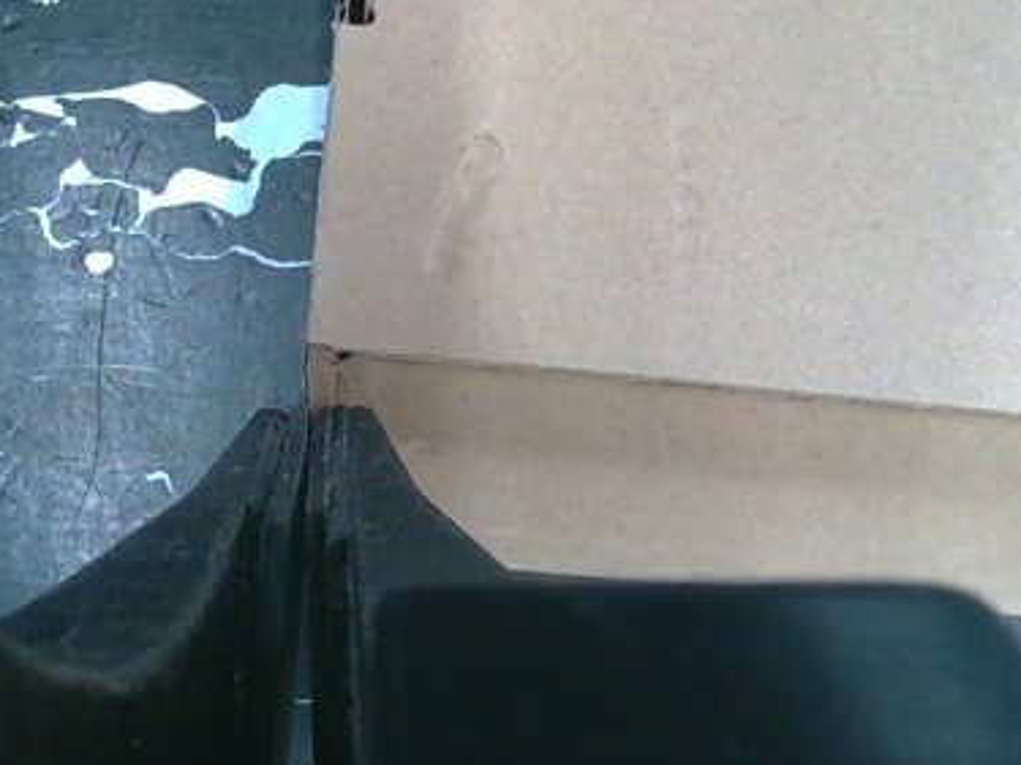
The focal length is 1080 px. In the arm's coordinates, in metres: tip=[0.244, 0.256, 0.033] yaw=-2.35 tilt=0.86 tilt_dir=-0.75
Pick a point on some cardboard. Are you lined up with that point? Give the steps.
Cardboard: at (790, 61)
Where the gripper would land if it went straight down: (308, 430)
Gap right in the image ≈ 0.060 m
Gap up in the image ≈ 0.048 m
Image right, in the arm's axes = (cos(yaw), sin(yaw)) = (cos(-2.35), sin(-2.35)) = (-0.703, -0.711)
Image up, in the arm's axes = (-sin(yaw), cos(yaw)) = (0.711, -0.703)
Move = gap right × image right + gap up × image up = 0.060 × (-0.703, -0.711) + 0.048 × (0.711, -0.703) = (-0.008, -0.076) m
Goal = tip + move = (0.244, 0.256) + (-0.008, -0.076) = (0.236, 0.180) m
Length of the move = √((-0.008)² + (-0.076)²) = 0.076 m
Lined up (within 0.02 m)? 0.076 ≥ 0.02, so no
